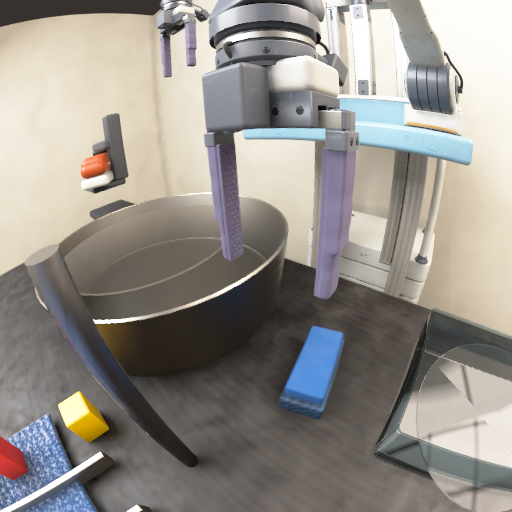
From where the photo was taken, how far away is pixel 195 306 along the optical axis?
0.23 meters

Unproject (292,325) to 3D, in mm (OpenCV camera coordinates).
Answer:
(54, 103, 357)

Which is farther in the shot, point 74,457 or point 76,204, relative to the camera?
point 76,204

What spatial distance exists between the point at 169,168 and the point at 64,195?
1.05 meters

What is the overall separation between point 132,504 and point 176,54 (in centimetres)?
245.9

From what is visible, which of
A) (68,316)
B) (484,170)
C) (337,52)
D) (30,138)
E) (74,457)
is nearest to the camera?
(68,316)

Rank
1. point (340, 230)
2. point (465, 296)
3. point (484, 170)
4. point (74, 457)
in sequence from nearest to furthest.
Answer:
point (340, 230) → point (74, 457) → point (484, 170) → point (465, 296)

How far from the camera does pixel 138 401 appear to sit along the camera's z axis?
4.43 inches

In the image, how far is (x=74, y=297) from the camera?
77 millimetres

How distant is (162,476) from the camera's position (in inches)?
6.57

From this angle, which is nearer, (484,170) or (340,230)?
(340,230)

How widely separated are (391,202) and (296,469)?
0.69 m

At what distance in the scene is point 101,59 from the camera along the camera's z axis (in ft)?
4.47

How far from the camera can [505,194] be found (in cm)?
68.1

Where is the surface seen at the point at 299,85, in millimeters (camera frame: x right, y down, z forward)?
(21, -84, 101)

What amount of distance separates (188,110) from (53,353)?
1.99 meters

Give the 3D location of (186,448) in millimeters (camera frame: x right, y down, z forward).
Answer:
(-61, 168, 166)

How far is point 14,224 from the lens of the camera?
4.249ft

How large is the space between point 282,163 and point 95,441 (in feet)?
4.95

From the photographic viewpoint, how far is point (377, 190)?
1129mm

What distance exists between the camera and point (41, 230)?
4.939 feet

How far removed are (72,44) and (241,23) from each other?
2.42 m

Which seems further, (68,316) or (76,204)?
(76,204)
